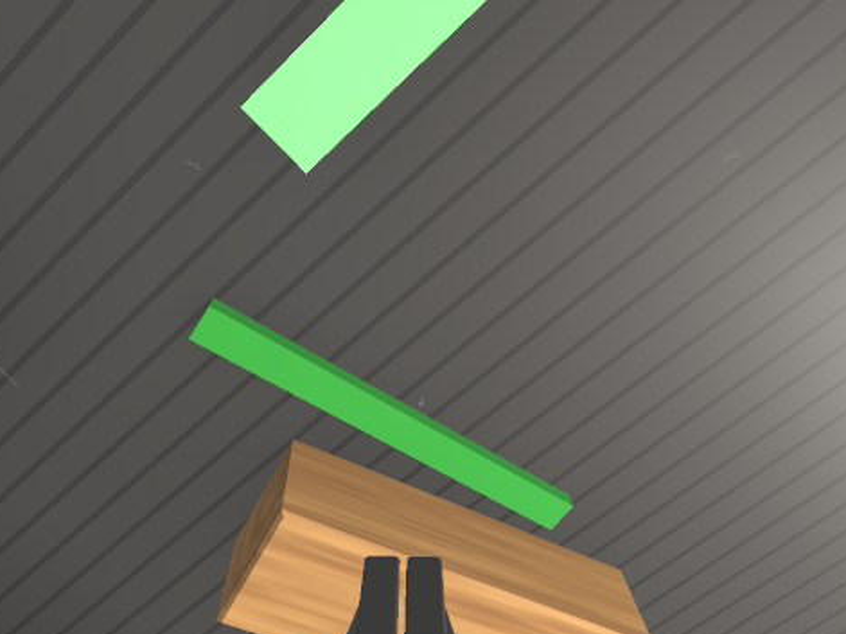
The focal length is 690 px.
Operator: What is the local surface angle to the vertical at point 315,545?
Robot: 90 degrees
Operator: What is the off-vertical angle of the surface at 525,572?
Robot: 0 degrees
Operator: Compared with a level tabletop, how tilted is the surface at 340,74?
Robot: 0 degrees
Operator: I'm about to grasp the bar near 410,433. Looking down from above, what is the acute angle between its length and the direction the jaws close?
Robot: 33 degrees
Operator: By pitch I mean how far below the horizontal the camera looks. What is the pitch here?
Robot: 65 degrees
